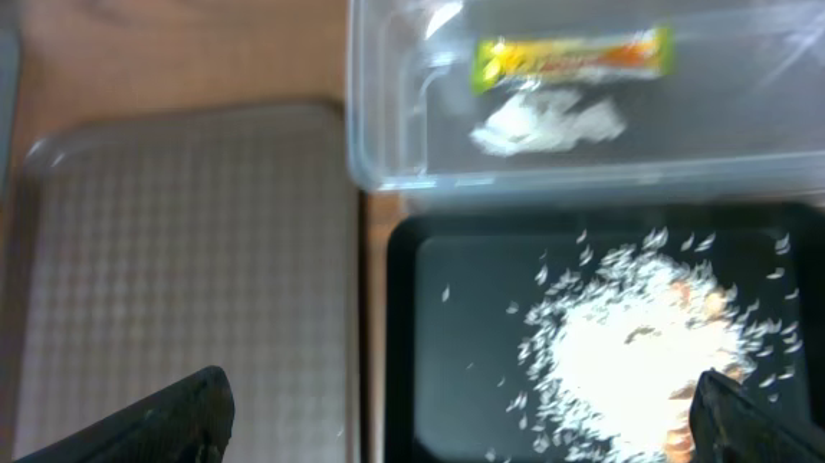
Question: The snack wrapper at (624,56): left or right of the hand?
Answer: Right.

Question: How far is the black tray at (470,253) from the end of the gripper fingers? (in centimetres) No need to be exact.
Answer: About 24 centimeters.

Question: From where this photo was taken, how far away is the snack wrapper at (624,56)? (in centimetres) No need to be exact.
Answer: About 31 centimeters.

